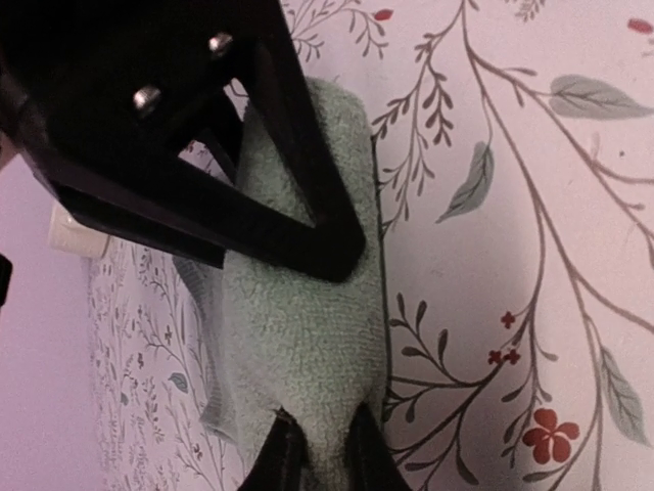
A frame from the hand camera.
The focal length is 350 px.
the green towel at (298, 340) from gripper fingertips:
0.032 m
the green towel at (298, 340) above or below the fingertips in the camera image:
above
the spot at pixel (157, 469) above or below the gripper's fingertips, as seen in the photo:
below
